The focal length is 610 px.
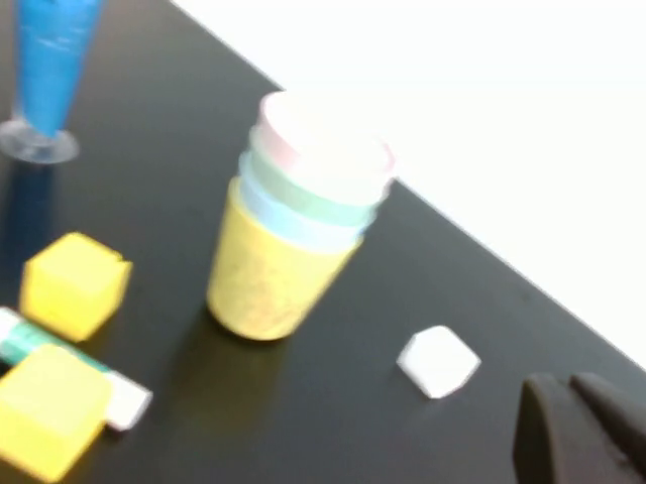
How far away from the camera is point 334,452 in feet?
0.98

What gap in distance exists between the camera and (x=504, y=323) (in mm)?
447

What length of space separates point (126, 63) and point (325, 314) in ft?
0.92

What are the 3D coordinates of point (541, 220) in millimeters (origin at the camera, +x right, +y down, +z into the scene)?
(204, -26, 552)

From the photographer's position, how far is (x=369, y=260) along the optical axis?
1.436ft

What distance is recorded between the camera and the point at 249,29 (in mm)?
651

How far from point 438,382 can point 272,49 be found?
0.42m

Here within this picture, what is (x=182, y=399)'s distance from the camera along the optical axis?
293 mm

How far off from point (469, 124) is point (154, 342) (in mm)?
372

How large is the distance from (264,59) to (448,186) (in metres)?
0.24

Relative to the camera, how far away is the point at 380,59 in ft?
1.94

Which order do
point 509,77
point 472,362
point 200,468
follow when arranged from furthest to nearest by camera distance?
point 509,77 > point 472,362 > point 200,468

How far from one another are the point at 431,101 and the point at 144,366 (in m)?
0.39

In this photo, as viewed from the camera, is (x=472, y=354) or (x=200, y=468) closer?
(x=200, y=468)

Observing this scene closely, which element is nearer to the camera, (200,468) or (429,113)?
(200,468)

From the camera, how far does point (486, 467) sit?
33.0 centimetres

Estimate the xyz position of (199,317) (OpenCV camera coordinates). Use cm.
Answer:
(-6.3, 3.8, 33.5)

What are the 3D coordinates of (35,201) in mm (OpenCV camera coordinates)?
(-159, -27, 352)

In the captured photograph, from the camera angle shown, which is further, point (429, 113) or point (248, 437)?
point (429, 113)

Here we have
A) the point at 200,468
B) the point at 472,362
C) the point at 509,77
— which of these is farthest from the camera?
the point at 509,77

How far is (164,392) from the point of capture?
0.960 feet

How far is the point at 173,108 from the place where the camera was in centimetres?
48.2

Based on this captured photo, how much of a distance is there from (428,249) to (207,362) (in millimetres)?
238
